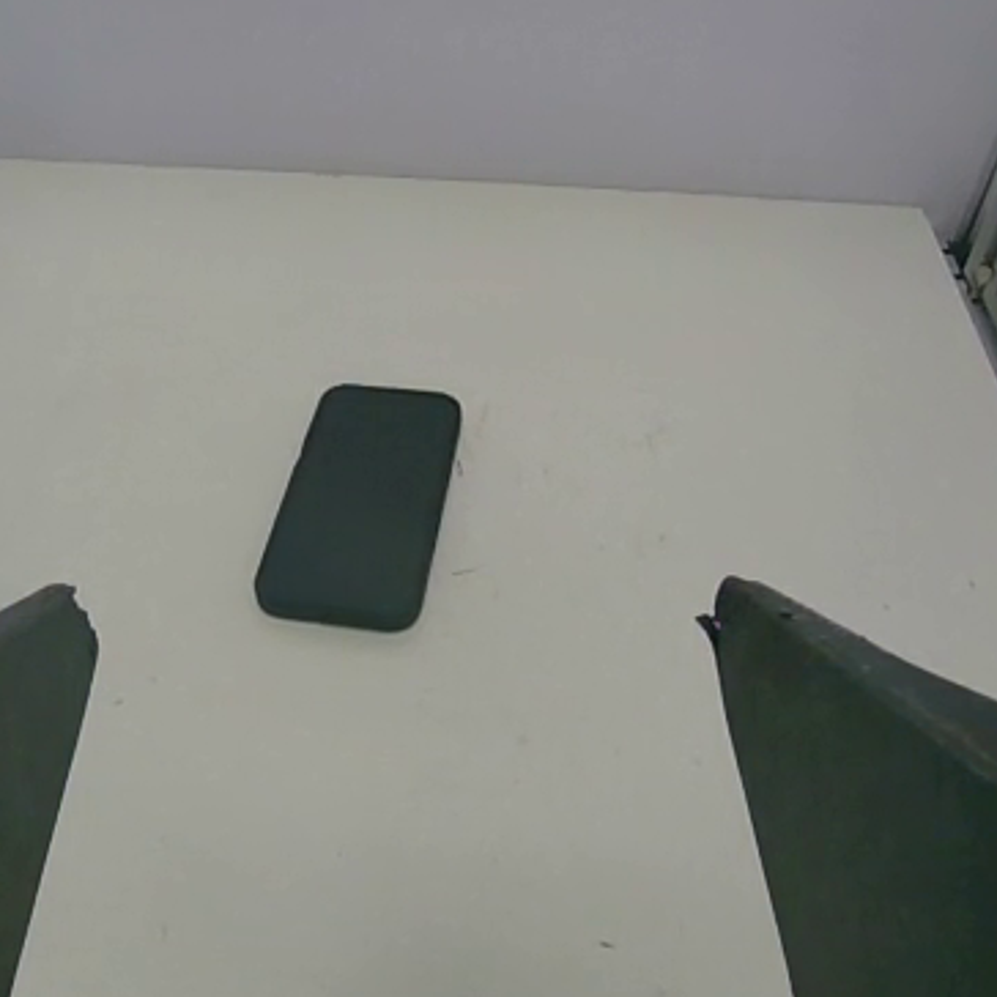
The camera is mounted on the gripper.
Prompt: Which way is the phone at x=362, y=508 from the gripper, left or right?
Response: Pretty sure it's left.

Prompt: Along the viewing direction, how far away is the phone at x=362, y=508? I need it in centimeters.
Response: Somewhere near 51.0 centimetres.

